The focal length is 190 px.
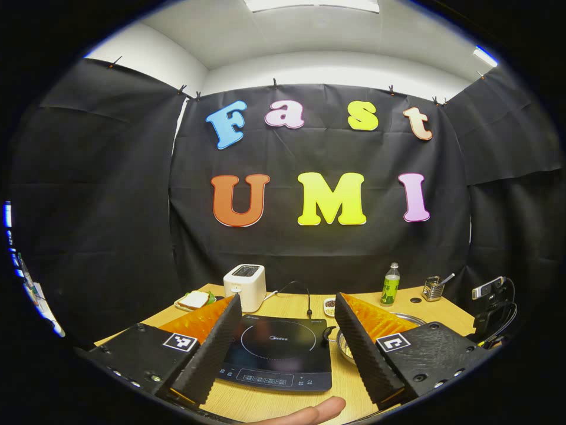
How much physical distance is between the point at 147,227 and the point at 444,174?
165.1 centimetres

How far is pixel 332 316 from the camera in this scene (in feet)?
1.729

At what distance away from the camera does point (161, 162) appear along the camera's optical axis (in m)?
0.856

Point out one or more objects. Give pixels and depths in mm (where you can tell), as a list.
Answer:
- toaster [244,286]: 570 mm
- table [295,303]: 664 mm
- cooktop [274,353]: 306 mm
- wire holder [434,290]
- bottle [389,284]: 554 mm
- pot [342,348]: 300 mm

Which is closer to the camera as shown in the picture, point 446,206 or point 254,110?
point 446,206

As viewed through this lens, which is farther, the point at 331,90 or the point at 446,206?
the point at 331,90

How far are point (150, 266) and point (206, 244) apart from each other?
344 mm

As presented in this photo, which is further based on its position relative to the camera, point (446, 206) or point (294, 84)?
point (294, 84)

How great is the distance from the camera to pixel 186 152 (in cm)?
95.9

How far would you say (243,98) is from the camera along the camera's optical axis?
38.70 inches

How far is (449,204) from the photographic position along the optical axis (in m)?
0.752

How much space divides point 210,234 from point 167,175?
45.6cm

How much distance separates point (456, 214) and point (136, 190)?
171.2cm

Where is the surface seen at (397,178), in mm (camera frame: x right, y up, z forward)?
(599, 208, 851)

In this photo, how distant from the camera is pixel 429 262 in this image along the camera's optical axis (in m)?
0.747

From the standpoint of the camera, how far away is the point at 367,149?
906mm

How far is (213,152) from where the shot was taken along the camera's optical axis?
3.136ft

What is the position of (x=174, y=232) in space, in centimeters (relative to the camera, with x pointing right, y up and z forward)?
(-59.2, -11.9, 90.3)
